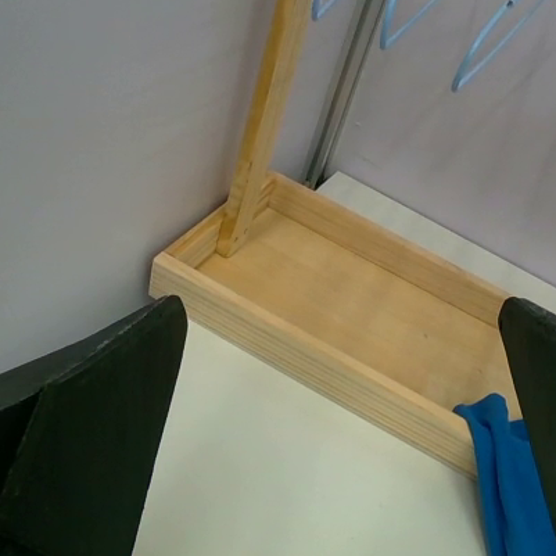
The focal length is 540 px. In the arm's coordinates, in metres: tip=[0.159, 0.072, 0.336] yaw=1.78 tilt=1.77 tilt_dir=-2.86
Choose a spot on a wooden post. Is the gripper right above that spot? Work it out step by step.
Wooden post: at (276, 94)
Going straight down, the gripper lands: below the picture
Gap right in the picture ≈ -0.043 m
Gap up in the picture ≈ 0.390 m
Picture right, in the arm's axes = (cos(yaw), sin(yaw)) = (cos(1.78), sin(1.78)) = (-0.208, 0.978)
Picture up, in the arm's axes = (-sin(yaw), cos(yaw)) = (-0.978, -0.208)
Move = gap right × picture right + gap up × picture up = -0.043 × (-0.208, 0.978) + 0.390 × (-0.978, -0.208) = (-0.372, -0.123) m
Target = tip + move = (0.159, 0.072) + (-0.372, -0.123) = (-0.213, -0.051) m
Length of the move = √((-0.372)² + (-0.123)²) = 0.392 m
Lined up (within 0.02 m)? 0.392 ≥ 0.02, so no
